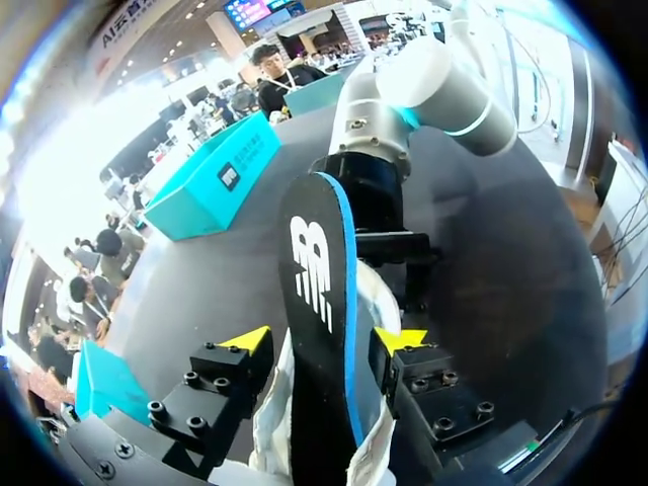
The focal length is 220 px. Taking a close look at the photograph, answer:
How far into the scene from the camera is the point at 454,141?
12.81 inches

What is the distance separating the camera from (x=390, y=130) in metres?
0.193

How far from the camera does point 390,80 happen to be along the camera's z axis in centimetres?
18.1

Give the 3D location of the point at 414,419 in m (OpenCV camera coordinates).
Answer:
(0.030, 0.055, 0.048)

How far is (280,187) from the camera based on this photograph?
445 millimetres

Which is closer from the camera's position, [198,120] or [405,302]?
[405,302]

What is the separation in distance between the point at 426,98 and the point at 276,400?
29.2cm

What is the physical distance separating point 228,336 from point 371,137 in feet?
1.008

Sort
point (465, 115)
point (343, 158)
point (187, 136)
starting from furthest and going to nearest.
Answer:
point (187, 136)
point (465, 115)
point (343, 158)

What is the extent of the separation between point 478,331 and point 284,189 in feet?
1.362

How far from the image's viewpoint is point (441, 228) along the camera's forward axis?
0.777ft

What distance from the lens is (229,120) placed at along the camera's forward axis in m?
3.741

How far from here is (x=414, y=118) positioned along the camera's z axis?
20.6cm

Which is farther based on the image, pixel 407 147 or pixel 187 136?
pixel 187 136

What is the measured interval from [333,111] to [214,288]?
69.3 centimetres

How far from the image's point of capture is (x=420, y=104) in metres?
0.172

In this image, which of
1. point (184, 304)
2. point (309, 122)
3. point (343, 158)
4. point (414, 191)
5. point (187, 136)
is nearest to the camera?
point (343, 158)

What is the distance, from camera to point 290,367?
13.0cm

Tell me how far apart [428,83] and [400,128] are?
6.7 centimetres

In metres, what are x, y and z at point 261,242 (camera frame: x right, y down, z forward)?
(-0.104, -0.009, 0.358)

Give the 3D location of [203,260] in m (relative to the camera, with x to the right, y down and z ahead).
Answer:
(-0.255, 0.027, 0.407)

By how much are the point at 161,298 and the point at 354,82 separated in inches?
23.10

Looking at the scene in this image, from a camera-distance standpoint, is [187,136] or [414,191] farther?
[187,136]
